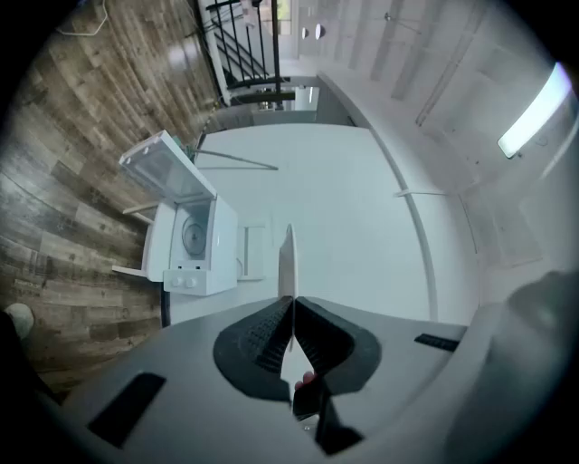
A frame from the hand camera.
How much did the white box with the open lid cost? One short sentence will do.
The photo can't tell me what it cost.
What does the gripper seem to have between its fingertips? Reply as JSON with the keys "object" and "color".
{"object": "thin, flat item seen nearly edge-on", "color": "white"}
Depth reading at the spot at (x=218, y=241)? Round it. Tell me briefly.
It's about 0.56 meters away.
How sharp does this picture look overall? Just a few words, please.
Somewhat soft and blurry
